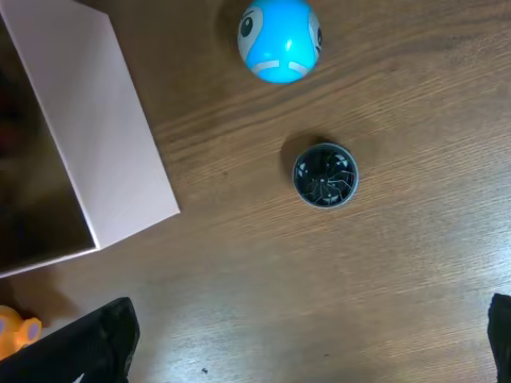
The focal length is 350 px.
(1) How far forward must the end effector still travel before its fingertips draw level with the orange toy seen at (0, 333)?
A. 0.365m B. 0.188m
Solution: B
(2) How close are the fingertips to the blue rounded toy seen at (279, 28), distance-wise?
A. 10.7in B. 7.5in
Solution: B
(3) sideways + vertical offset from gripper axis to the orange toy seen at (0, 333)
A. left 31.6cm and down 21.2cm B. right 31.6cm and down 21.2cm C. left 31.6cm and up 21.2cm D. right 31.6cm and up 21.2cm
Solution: A
